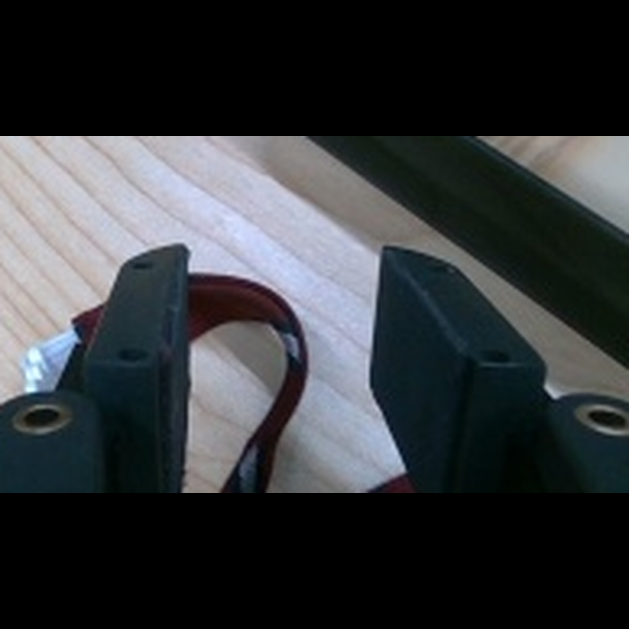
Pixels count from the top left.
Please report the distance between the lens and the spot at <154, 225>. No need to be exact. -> ~156 millimeters
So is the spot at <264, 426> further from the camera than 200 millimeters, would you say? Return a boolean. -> false
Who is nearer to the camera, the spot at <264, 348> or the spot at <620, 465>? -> the spot at <620, 465>
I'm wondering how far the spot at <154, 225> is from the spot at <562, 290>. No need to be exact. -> ~86 millimeters
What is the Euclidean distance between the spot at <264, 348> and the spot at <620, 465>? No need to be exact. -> ~86 millimeters
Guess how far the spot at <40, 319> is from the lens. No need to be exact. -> ~145 millimeters
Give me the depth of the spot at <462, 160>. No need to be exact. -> ~135 millimeters
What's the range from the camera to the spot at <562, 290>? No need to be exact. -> ~143 millimeters
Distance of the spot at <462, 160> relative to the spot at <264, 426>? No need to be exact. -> ~61 millimeters
